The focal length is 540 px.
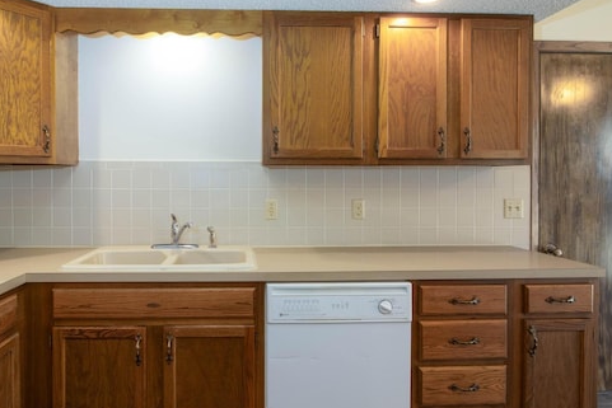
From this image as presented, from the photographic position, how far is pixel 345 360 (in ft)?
6.99

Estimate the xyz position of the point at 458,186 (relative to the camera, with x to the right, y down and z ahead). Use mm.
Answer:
(815, -94, 2906)

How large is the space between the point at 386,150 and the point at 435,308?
2.47 feet

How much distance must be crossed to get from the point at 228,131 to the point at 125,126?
521 millimetres

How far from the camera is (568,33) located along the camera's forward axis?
2.98 metres

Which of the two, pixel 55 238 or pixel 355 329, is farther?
pixel 55 238

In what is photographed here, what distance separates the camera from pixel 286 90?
8.08 ft

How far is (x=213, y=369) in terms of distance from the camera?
213cm

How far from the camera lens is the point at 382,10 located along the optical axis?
2.50 metres

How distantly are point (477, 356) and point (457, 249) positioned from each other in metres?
0.68

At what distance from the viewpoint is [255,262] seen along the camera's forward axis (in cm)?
231

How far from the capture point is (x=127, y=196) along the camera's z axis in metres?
2.76

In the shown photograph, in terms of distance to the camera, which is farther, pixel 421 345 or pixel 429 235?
pixel 429 235

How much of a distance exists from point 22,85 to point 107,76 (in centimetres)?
50

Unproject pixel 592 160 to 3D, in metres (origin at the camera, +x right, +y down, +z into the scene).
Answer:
(1.56, -0.24, 2.99)

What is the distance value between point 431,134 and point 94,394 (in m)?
1.82

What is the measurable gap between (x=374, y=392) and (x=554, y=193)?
158 cm

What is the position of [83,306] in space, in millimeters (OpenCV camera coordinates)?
(-860, 398, 2073)

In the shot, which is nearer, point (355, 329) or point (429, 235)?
point (355, 329)

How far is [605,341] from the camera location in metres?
3.02

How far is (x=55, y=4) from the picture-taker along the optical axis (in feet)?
7.88
